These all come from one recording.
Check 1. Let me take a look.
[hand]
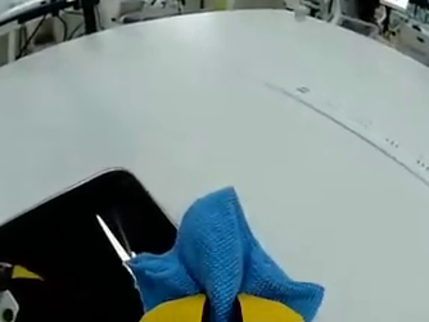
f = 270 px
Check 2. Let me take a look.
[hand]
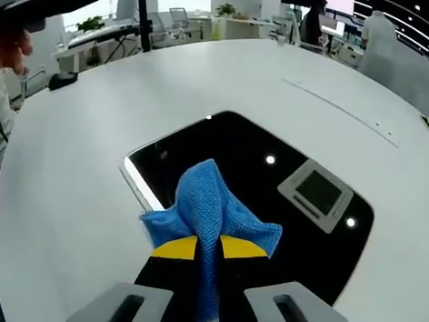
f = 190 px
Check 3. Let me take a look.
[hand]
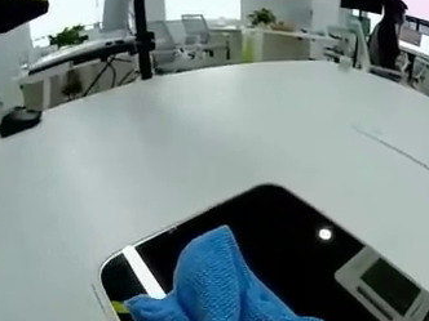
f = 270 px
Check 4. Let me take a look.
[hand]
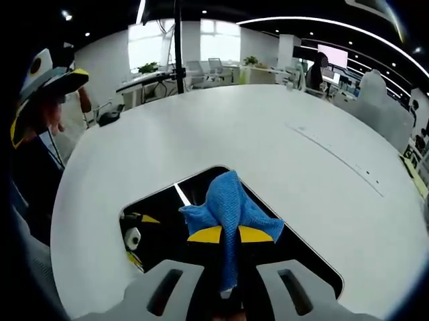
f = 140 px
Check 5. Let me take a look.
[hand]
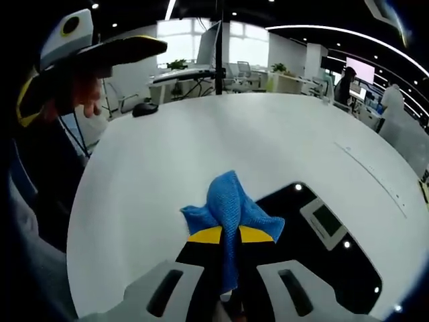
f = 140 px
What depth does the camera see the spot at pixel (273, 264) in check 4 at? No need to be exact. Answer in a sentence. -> The depth is 5 centimetres.
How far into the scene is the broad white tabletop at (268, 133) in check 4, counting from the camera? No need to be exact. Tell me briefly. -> Somewhere near 28 centimetres.
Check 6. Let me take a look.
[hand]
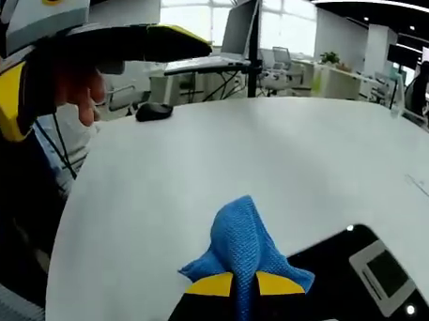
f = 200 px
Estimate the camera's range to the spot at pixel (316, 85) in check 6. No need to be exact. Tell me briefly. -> Depth: 331 centimetres.
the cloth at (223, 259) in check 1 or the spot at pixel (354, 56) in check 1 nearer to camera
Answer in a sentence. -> The nearer one is the cloth at (223, 259) in check 1.
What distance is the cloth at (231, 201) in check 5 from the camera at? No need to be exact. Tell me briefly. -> Close to 12 centimetres.
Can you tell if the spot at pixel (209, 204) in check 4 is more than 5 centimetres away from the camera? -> yep
